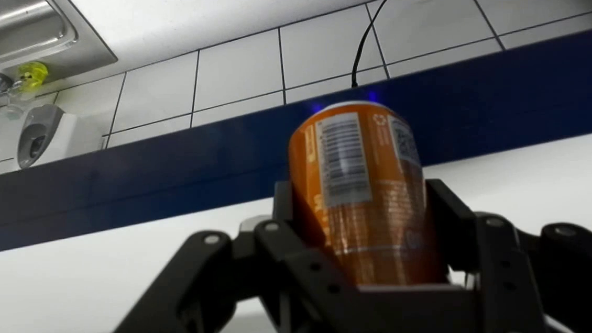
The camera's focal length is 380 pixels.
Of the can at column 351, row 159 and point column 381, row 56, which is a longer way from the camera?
point column 381, row 56
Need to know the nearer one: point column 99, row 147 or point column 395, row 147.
point column 395, row 147
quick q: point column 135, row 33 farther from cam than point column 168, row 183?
yes
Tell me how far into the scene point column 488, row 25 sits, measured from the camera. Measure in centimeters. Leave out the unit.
72
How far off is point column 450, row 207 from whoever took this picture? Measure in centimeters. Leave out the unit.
14
